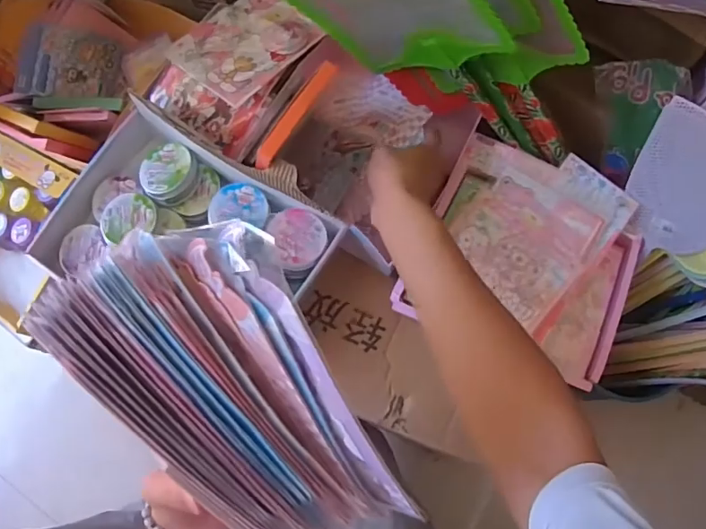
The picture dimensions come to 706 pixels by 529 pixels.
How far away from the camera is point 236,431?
27.8cm

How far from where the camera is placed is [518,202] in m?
0.625

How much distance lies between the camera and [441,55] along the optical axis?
0.516 metres

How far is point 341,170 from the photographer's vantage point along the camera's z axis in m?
0.639

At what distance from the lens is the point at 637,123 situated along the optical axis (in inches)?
22.48

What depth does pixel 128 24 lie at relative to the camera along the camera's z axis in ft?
2.321

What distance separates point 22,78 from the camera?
2.000 feet

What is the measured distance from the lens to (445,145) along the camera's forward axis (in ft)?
2.030

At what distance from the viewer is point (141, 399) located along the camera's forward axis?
261 mm

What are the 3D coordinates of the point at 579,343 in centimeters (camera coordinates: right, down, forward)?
(26.3, 9.1, 60.0)
